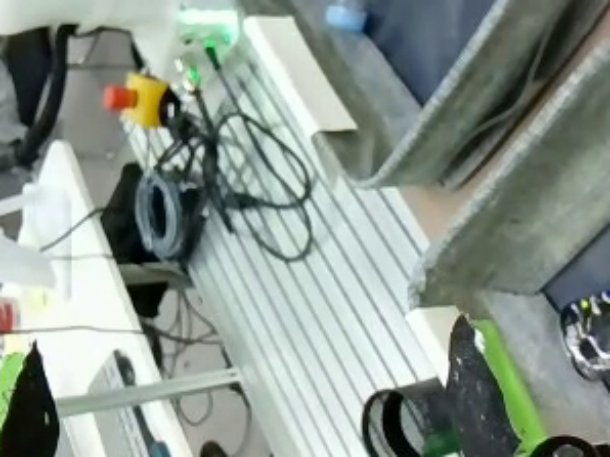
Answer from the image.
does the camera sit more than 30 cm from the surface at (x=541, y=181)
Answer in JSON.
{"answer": true}
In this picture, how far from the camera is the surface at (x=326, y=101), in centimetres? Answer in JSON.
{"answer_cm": 54.9}
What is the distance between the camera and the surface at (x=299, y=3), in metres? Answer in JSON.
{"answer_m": 0.631}
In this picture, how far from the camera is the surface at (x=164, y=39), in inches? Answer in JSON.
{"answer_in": 39.4}
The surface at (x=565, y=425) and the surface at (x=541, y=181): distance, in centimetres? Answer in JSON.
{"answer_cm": 15.3}
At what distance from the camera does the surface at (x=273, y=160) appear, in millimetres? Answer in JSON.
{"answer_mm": 936}
